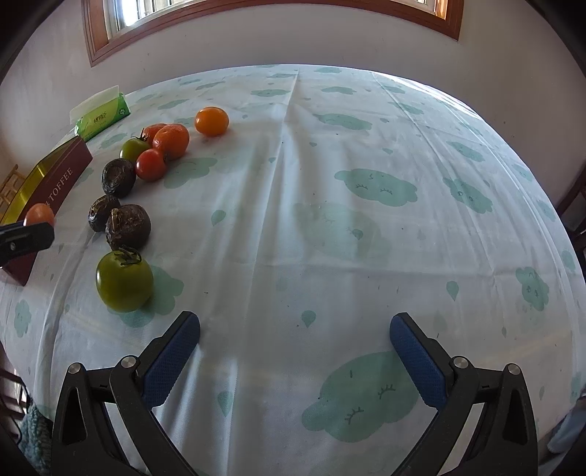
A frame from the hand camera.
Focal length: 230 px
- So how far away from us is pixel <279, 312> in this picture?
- 116 mm
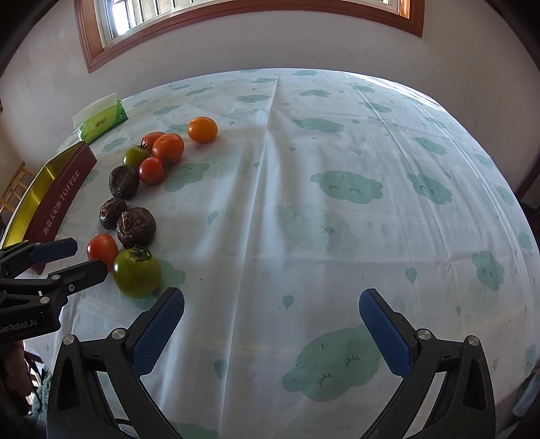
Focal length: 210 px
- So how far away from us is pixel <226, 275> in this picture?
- 143 mm
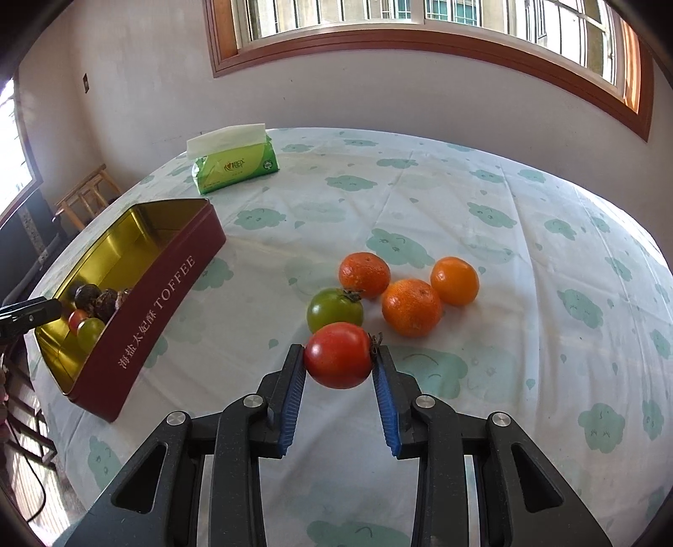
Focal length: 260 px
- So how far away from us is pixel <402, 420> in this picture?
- 68 mm
